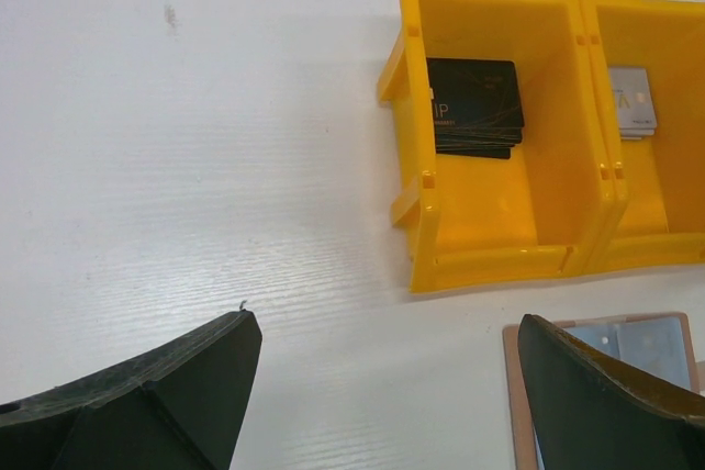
Test item: indicate whether the black card at 474,99 is located left or right of the gripper. Right
The silver card at 633,99 within 20 centimetres of the fingers' ends? No
Along the direction of approach, how far does the black card at 474,99 lie ahead of the tips? Approximately 23.1 centimetres
